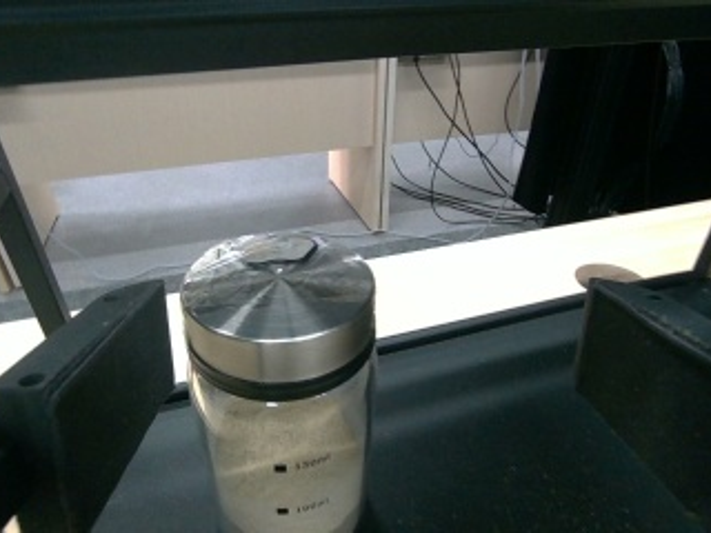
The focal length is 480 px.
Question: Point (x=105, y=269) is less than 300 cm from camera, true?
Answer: yes

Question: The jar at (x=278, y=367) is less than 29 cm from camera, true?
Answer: yes

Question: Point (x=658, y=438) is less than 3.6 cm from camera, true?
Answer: no

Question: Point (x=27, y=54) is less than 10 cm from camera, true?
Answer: no

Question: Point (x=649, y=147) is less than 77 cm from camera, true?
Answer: no

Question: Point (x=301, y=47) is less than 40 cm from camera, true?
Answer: yes

